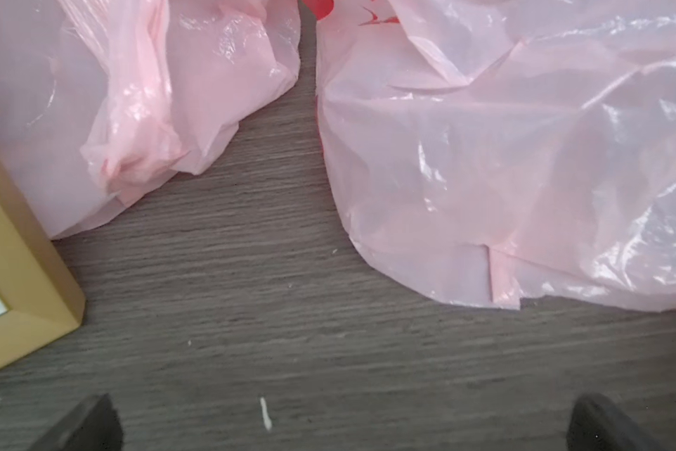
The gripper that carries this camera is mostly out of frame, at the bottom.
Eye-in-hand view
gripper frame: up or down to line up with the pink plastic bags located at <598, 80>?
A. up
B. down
A
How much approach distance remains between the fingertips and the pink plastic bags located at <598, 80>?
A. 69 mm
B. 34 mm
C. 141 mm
A
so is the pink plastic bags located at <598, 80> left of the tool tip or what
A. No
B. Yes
A
